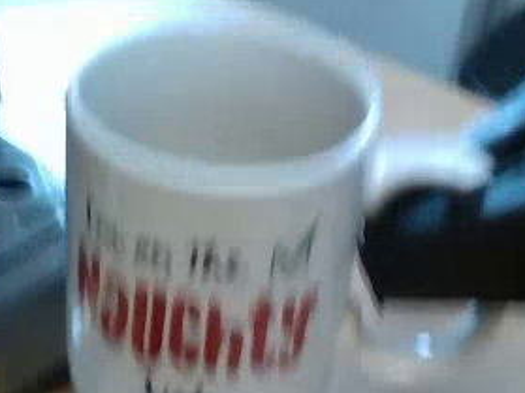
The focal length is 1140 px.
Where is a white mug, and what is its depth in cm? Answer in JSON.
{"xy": [183, 204], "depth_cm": 27.1}
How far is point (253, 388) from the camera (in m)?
0.31
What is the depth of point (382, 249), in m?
0.30
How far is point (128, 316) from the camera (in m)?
0.30
